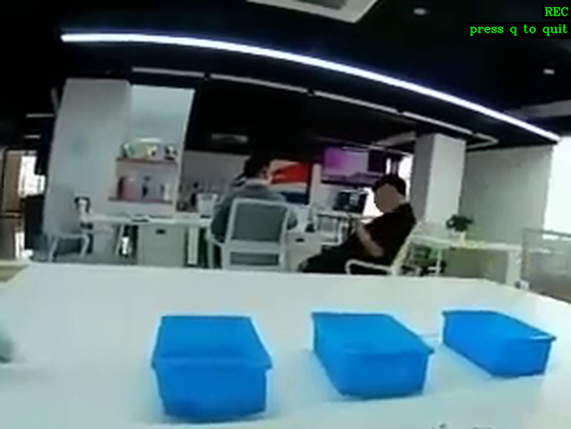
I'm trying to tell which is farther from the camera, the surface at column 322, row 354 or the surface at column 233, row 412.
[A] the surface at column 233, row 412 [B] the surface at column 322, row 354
[B]

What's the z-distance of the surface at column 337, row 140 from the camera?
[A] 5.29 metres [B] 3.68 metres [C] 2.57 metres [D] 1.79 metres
[A]

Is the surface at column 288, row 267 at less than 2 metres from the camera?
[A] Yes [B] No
[B]

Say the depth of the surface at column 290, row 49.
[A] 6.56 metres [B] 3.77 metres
[B]

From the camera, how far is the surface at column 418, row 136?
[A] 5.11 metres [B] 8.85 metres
[A]

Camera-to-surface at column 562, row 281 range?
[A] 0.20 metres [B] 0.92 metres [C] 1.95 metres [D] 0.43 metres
[C]

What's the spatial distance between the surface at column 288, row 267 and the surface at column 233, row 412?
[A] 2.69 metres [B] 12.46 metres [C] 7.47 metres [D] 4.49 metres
[A]

